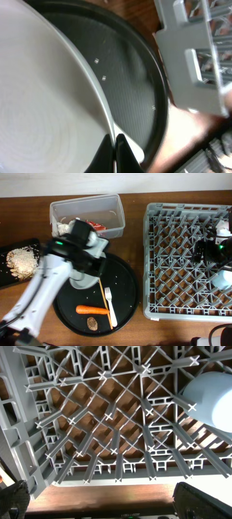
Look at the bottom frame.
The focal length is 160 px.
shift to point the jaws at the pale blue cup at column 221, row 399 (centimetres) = right: 13.3, up: 3.3
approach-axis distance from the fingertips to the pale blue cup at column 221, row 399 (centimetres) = 10.2
